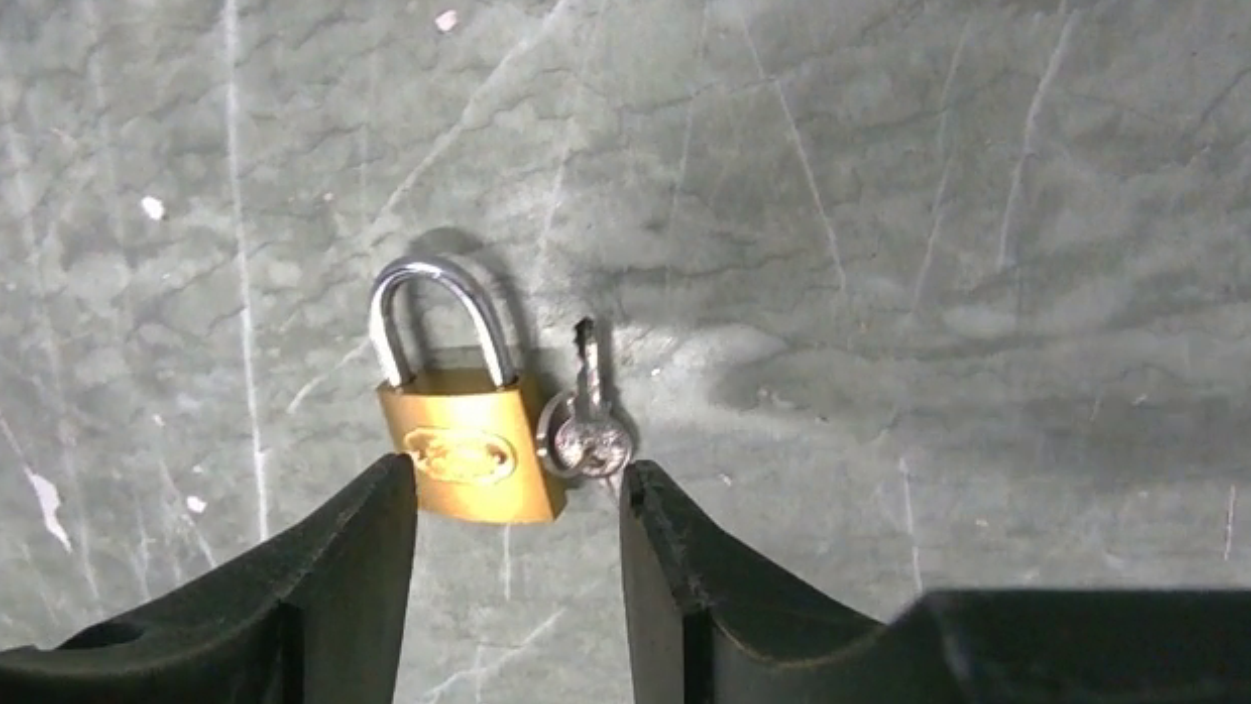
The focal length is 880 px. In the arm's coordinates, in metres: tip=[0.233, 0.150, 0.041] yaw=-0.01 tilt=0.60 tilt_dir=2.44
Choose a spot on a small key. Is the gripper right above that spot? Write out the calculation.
Small key: at (590, 444)
Spot straight below the gripper: (597, 394)
Gap right in the image: about -0.001 m
Gap up in the image: about -0.011 m
Image right, in the arm's axes = (cos(yaw), sin(yaw)) = (cos(-0.01), sin(-0.01)) = (1.000, -0.010)
Image up, in the arm's axes = (-sin(yaw), cos(yaw)) = (0.010, 1.000)
Move = gap right * image right + gap up * image up = -0.001 * (1.000, -0.010) + (-0.011) * (0.010, 1.000) = (-0.001, -0.011) m
New position = tip + move = (0.233, 0.150) + (-0.001, -0.011) = (0.232, 0.139) m
Length of the move = sqrt((-0.001)^2 + (-0.011)^2) = 0.011 m
Lined up (within 0.02 m)? 0.011 < 0.02, so yes
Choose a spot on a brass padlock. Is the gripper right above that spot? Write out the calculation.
Brass padlock: at (459, 418)
Spot straight below the gripper: (597, 394)
Gap right in the image: about -0.026 m
Gap up in the image: about -0.006 m
Image right, in the arm's axes = (cos(yaw), sin(yaw)) = (cos(-0.01), sin(-0.01)) = (1.000, -0.010)
Image up, in the arm's axes = (-sin(yaw), cos(yaw)) = (0.010, 1.000)
Move = gap right * image right + gap up * image up = -0.026 * (1.000, -0.010) + (-0.006) * (0.010, 1.000) = (-0.026, -0.006) m
New position = tip + move = (0.233, 0.150) + (-0.026, -0.006) = (0.207, 0.144) m
Length of the move = sqrt((-0.026)^2 + (-0.006)^2) = 0.027 m
Lined up (within 0.02 m)? 0.027 >= 0.02, so no
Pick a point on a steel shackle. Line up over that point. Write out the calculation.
Steel shackle: at (416, 267)
Spot straight below the gripper: (597, 394)
Gap right in the image: about -0.037 m
Gap up in the image: about 0.023 m
Image right, in the arm's axes = (cos(yaw), sin(yaw)) = (cos(-0.01), sin(-0.01)) = (1.000, -0.010)
Image up, in the arm's axes = (-sin(yaw), cos(yaw)) = (0.010, 1.000)
Move = gap right * image right + gap up * image up = -0.037 * (1.000, -0.010) + 0.023 * (0.010, 1.000) = (-0.037, 0.023) m
New position = tip + move = (0.233, 0.150) + (-0.037, 0.023) = (0.196, 0.173) m
Length of the move = sqrt((-0.037)^2 + 0.023^2) = 0.044 m
Lined up before moving (within 0.02 m)? 0.044 >= 0.02, so no
